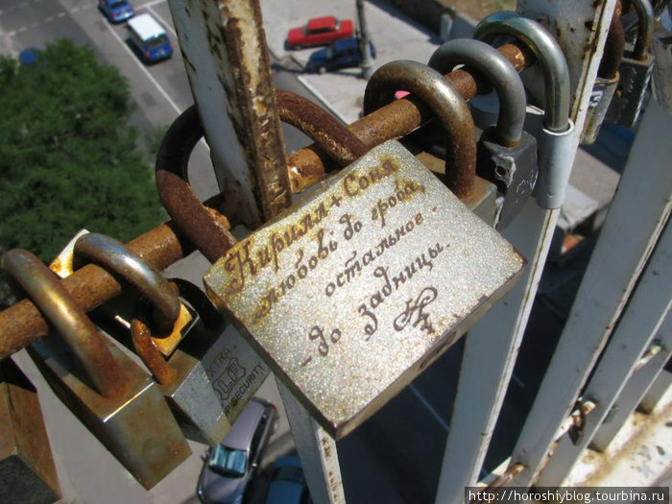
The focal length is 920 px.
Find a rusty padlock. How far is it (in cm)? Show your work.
Pixel: (365, 278)
Endpoints: (281, 376), (474, 140)
Apparent size = √((474 - 281)² + (376 - 140)²) = 305 px
Actual size ≈ 7.3 cm
Distance = focal length × actual size / apparent size = 920 × 7.3 / 305 = 22.0 cm
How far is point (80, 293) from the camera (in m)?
0.20
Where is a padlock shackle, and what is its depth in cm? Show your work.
Pixel: (442, 107)
Endpoints: (389, 62), (475, 178)
Apparent size = √((475 - 389)² + (178 - 62)²) = 144 px
Actual size ≈ 3.7 cm
Distance = focal length × actual size / apparent size = 920 × 3.7 / 144 = 23.6 cm
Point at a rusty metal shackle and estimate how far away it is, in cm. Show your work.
Pixel: (184, 193)
Endpoints: (173, 122), (209, 260)
Apparent size = √((209 - 173)² + (260 - 122)²) = 143 px
Actual size ≈ 3.4 cm
Distance = focal length × actual size / apparent size = 920 × 3.4 / 143 = 21.9 cm
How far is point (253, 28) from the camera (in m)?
0.19
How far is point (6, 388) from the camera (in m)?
0.21
